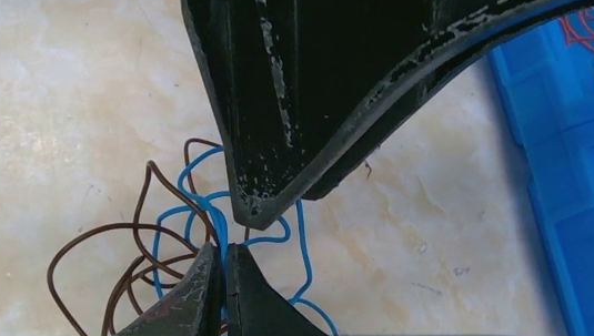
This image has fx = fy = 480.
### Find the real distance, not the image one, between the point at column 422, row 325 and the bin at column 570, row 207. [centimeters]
9.8

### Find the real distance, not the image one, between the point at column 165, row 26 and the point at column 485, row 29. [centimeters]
20.7

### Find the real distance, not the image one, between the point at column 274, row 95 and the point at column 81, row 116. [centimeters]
14.1

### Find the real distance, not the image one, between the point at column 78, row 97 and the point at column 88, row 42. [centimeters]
3.3

